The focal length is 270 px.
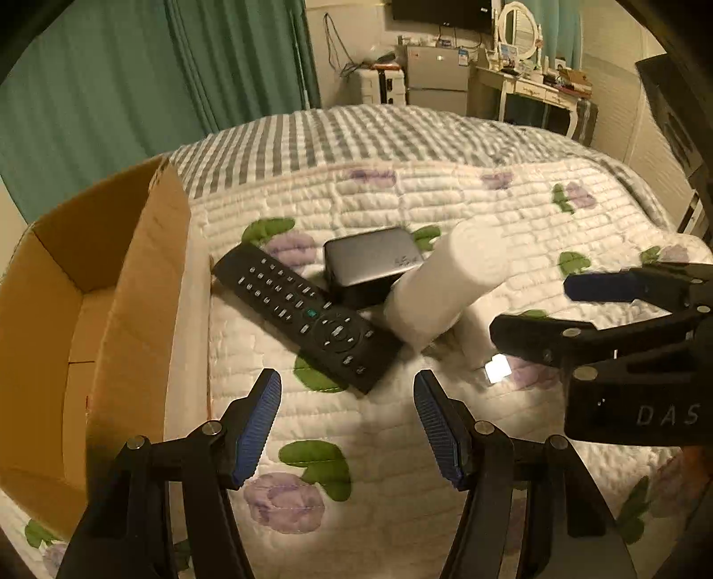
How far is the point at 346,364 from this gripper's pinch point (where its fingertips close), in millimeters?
28

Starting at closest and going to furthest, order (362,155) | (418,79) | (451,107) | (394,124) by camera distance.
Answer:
(362,155)
(394,124)
(418,79)
(451,107)

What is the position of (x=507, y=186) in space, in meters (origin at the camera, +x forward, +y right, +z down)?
(0.233, 0.171, -0.125)

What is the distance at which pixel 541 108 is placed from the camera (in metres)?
1.321

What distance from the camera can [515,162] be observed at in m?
0.260

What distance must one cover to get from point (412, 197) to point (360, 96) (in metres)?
1.512

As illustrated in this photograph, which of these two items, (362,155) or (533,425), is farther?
(362,155)

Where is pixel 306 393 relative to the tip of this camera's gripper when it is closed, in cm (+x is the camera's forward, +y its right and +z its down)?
(3.0, -2.3, 1.8)

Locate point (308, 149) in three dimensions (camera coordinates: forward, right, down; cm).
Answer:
(26.2, -4.0, -16.9)

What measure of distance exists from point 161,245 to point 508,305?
0.232 meters

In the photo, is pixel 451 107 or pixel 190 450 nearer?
pixel 190 450

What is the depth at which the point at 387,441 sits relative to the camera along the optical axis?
0.143 m

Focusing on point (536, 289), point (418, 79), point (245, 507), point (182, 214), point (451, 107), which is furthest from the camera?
point (451, 107)

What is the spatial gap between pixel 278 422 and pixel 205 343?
6.9 centimetres

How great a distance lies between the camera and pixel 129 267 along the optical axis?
8.9 centimetres

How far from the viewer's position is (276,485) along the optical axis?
0.130m

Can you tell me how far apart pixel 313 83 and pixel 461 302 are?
204.4cm

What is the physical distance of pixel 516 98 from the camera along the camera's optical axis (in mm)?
1289

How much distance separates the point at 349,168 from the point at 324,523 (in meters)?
0.258

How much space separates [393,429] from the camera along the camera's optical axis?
0.483 ft

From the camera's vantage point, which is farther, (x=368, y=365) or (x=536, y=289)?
(x=536, y=289)

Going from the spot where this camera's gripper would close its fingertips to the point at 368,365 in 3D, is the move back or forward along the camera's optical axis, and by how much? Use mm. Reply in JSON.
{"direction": "forward", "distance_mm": 29}

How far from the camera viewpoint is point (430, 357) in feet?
0.563

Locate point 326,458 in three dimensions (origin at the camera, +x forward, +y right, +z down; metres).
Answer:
(0.140, -0.011, 0.087)

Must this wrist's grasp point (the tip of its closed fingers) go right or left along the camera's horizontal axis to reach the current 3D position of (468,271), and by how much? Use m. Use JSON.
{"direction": "right", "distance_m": 0.048}

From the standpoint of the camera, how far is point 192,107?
135.7cm

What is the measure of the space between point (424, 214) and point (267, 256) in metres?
0.138
